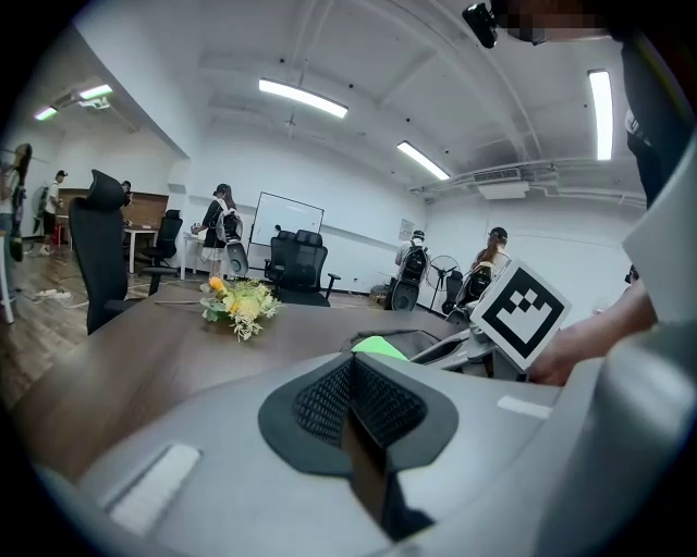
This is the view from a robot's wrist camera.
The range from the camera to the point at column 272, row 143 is 8 ft.
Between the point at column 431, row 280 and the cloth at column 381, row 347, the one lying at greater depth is the point at column 431, row 280.
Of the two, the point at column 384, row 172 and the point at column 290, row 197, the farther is the point at column 384, row 172.
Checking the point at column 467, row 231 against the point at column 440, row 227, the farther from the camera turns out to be the point at column 440, row 227.
